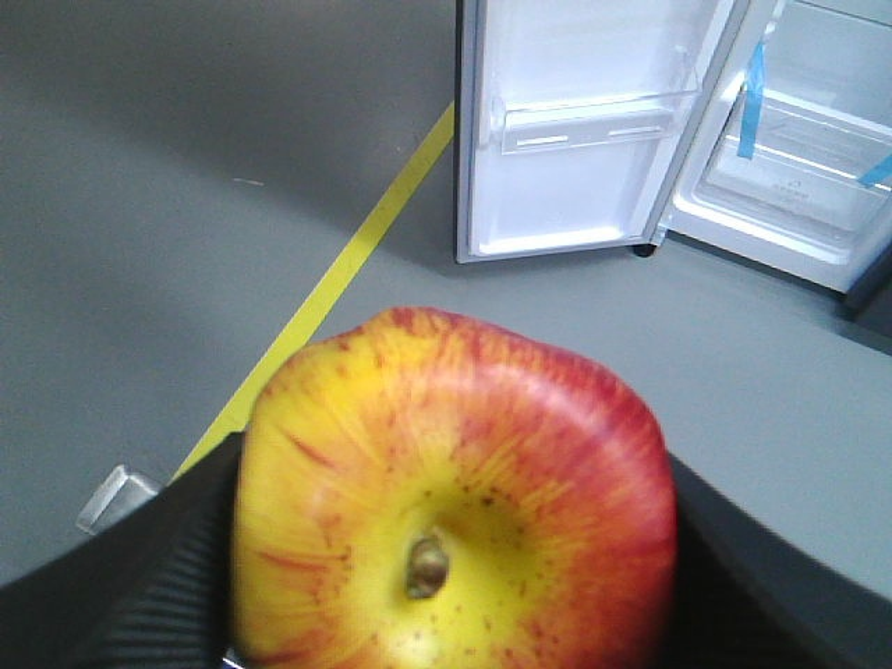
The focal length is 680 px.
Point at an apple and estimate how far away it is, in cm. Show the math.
Position in the image: (456, 494)
Opposite edges: (237, 488), (672, 488)
Size in the image = 672 - 237 = 435 px
Actual size: about 6.1 cm
Distance = focal length * actual size / size in the image = 680 * 6.1 / 435 = 9.5 cm
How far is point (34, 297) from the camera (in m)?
1.361
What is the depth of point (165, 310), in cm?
134.6
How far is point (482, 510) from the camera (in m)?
0.101
